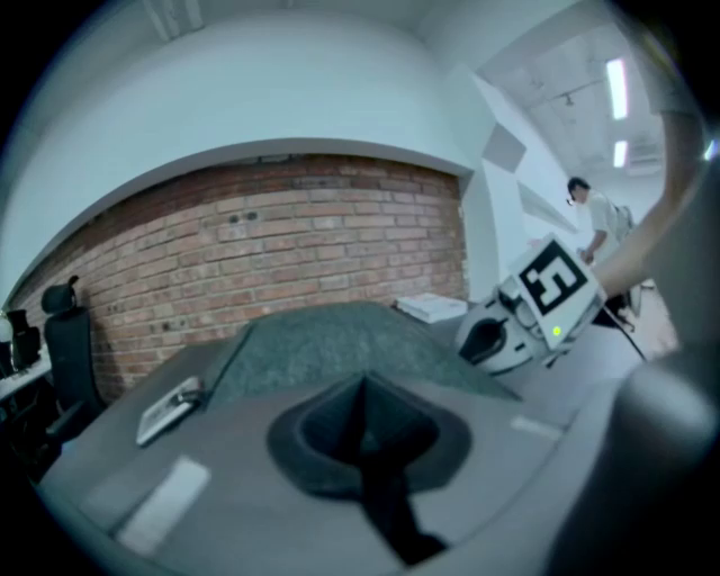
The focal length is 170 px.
The camera sees the point at (352, 145) at a depth of 20.4 in.
The camera is separated from the point at (389, 250) by 28.3 in.
Straight-line distance, the point at (389, 250) to the point at (351, 236): 7.0 in.
Judging by eye, the point at (351, 236) is 26.0 in from the camera.
In this image, the depth of the point at (223, 252) is roughly 20.1 in.
The 3D distance between the point at (223, 252) and the point at (251, 182) comes to 11.2 in.
The point at (425, 141) has a depth from the camera of 22.9 in.
Of the point at (251, 182) and the point at (441, 338), the one farther from the camera is the point at (251, 182).
